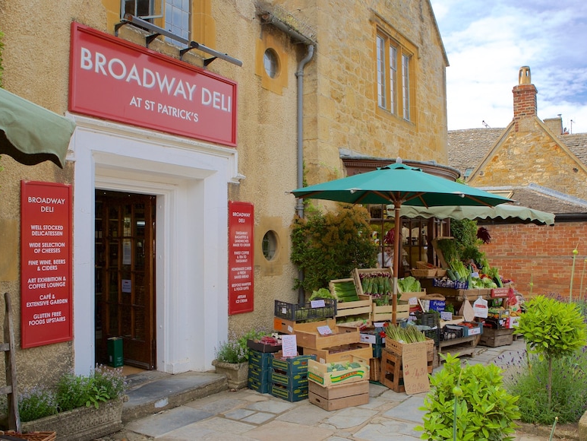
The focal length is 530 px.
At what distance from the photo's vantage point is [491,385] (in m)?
3.13

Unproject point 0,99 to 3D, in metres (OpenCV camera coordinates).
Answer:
(-1.39, -0.58, 2.55)

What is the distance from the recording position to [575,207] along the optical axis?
53.5 ft

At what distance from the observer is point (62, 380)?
5026 mm

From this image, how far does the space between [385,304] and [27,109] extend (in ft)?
19.7

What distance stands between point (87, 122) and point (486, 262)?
877 centimetres

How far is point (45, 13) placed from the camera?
16.7 ft

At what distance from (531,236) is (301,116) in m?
11.8

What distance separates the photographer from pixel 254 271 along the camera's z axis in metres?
7.44

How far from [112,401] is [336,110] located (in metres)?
5.73

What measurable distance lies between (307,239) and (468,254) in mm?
4565

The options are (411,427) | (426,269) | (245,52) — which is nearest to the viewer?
(411,427)

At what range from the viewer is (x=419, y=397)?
621 centimetres

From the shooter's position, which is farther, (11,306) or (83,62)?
(83,62)

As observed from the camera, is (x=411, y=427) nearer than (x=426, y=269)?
Yes

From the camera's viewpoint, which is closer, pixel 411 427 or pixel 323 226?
pixel 411 427

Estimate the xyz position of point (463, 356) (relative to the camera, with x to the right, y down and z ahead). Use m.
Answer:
(2.65, 2.12, 8.17)

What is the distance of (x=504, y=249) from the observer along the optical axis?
17384 mm

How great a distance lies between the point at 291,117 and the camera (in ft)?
26.9

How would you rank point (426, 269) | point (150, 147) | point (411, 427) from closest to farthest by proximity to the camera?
point (411, 427) → point (150, 147) → point (426, 269)

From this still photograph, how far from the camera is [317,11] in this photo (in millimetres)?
8548

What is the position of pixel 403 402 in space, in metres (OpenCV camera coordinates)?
(1.25, 2.05, 5.96)

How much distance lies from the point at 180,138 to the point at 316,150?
2590mm
